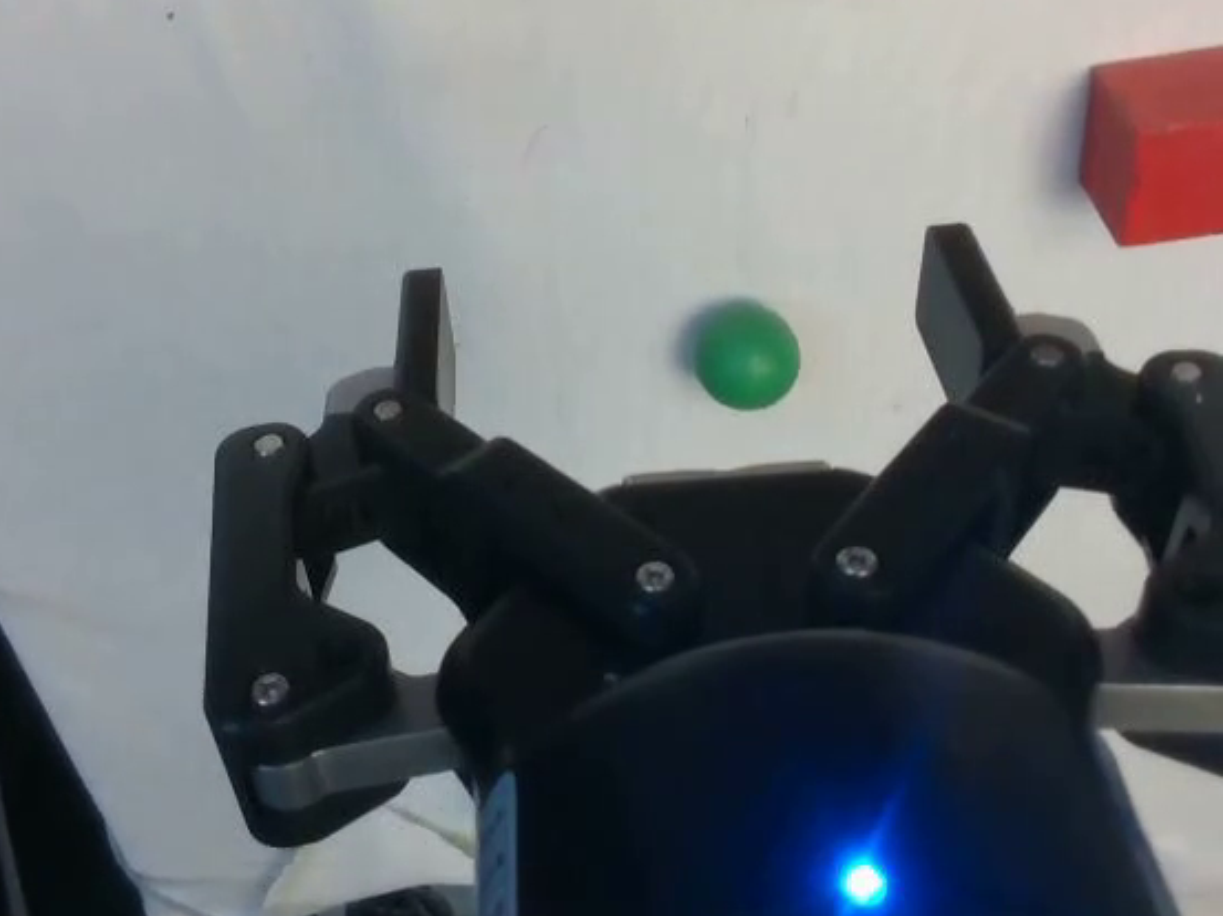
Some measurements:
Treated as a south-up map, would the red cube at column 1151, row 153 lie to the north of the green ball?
no
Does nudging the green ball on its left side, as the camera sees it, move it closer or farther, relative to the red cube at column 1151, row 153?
closer
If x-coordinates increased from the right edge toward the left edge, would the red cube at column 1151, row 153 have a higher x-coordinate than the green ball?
no
